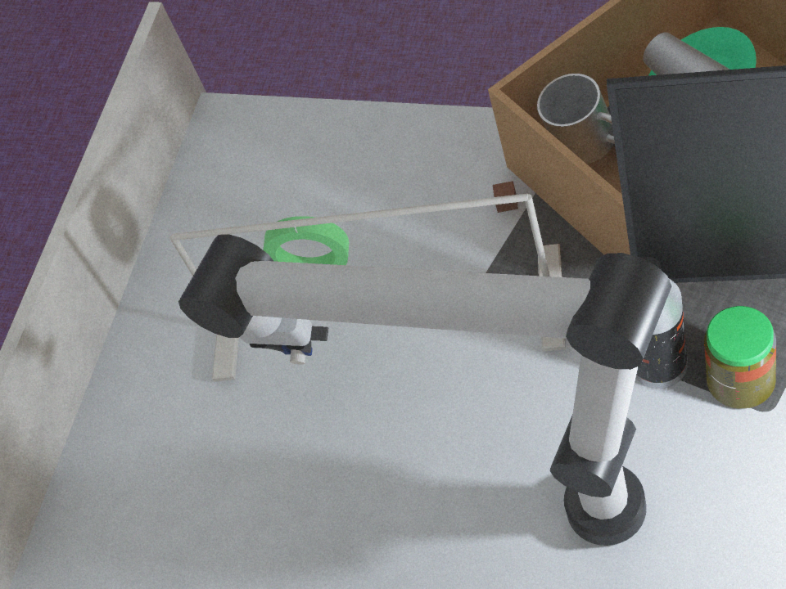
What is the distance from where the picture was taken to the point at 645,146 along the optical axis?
153.2 cm

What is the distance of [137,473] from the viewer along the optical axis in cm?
188.2

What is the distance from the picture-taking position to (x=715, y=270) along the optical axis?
1.722 metres

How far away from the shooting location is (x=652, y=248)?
1694 mm

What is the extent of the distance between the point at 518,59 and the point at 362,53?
34.1cm

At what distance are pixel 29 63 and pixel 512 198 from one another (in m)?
1.876

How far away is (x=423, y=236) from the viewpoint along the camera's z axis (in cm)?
198.7

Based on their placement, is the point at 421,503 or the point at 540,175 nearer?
the point at 421,503

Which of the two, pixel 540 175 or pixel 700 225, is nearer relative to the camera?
pixel 700 225

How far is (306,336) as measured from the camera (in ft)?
5.211

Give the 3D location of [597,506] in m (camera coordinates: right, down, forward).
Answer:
(0.235, 0.244, 1.641)

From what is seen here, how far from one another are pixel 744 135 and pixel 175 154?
0.963 m

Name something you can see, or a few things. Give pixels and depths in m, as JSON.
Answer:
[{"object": "mug", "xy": [572, 106], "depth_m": 1.948}, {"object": "block", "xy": [503, 191], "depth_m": 1.961}]

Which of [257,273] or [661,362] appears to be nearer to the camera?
[257,273]

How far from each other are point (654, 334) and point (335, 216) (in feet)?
1.338

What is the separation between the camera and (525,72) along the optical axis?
1886 millimetres

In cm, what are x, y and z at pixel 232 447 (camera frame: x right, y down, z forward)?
(-21.1, 20.0, 187.2)

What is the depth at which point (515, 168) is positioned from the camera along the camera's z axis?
1990mm
